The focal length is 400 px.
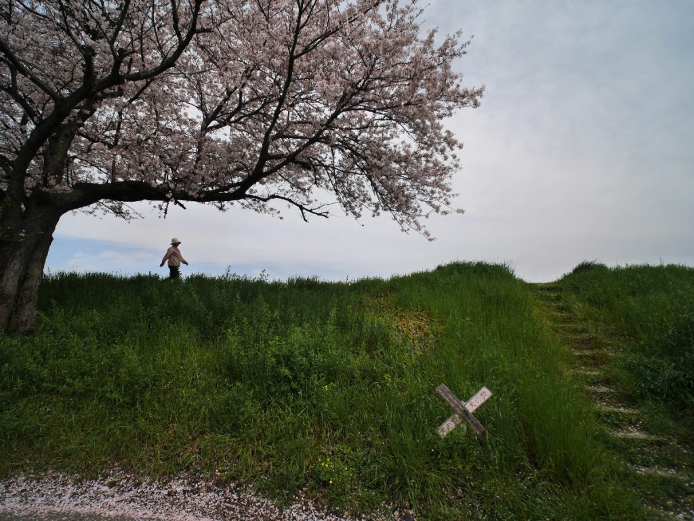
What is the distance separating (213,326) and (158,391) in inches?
82.3

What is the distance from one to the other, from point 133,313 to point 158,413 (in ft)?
11.4

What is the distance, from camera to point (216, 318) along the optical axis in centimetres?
795

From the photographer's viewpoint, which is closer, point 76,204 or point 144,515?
point 144,515

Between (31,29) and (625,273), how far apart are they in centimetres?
1648

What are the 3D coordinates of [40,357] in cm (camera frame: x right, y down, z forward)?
(-495, 156, 638)

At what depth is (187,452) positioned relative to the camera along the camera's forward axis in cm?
480

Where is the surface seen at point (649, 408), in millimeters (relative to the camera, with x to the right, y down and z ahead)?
(4548, 2231, 5941)

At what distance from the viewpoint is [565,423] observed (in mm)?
4656

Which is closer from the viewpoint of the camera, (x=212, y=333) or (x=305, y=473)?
(x=305, y=473)

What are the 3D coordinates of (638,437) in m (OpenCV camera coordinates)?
(3.93, 2.39, 5.34)

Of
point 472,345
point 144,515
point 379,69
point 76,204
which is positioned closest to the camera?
point 144,515

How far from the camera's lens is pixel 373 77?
7816 mm

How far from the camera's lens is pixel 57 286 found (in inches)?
408

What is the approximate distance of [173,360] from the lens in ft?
20.5

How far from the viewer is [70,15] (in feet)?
27.5

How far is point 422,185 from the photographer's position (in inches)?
389

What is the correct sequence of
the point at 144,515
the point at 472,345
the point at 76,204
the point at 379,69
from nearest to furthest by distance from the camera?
the point at 144,515, the point at 472,345, the point at 379,69, the point at 76,204

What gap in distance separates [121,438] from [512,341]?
6384 mm

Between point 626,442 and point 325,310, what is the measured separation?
5.30 m

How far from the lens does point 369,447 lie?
469 cm

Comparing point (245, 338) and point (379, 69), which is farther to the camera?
point (379, 69)

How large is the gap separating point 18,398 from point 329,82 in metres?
7.52
